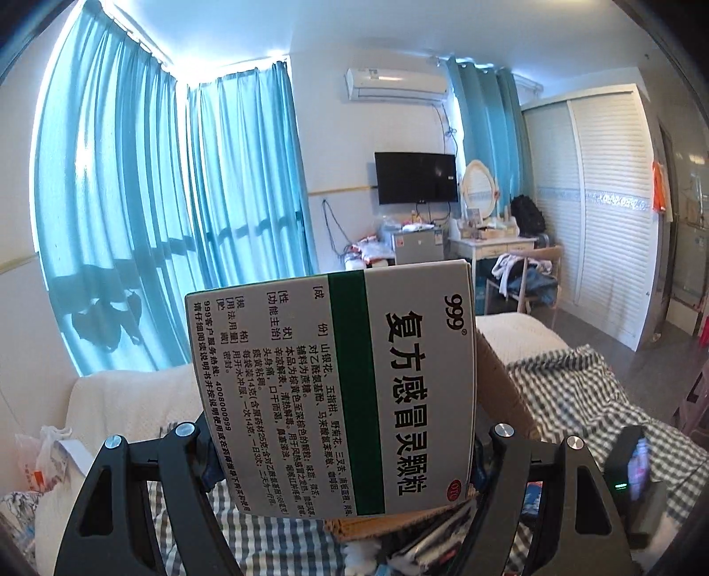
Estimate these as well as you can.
| the surface at <392, 290> compared to the surface at <202, 153>, nearer | surface at <392, 290> |
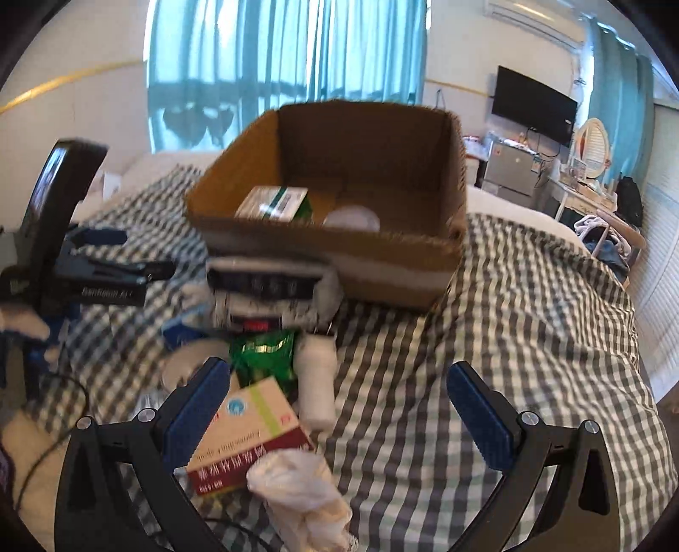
| the surface at <488, 172> compared to the surface at <197, 470>, nearer | surface at <197, 470> |
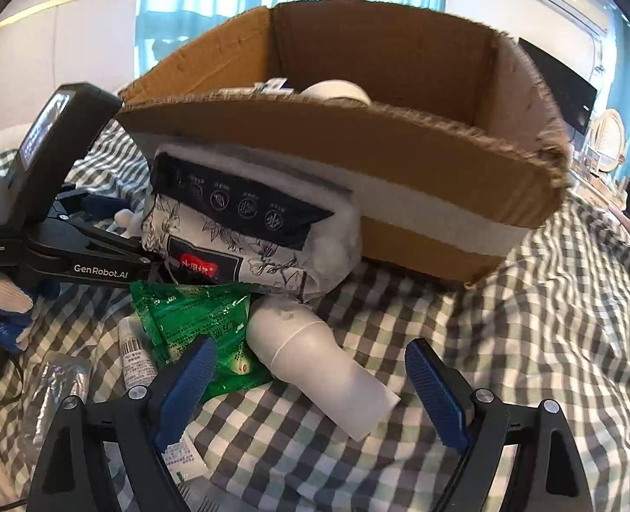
| the surface at <173, 88> compared to the surface at <185, 154>, nearer | surface at <185, 154> |
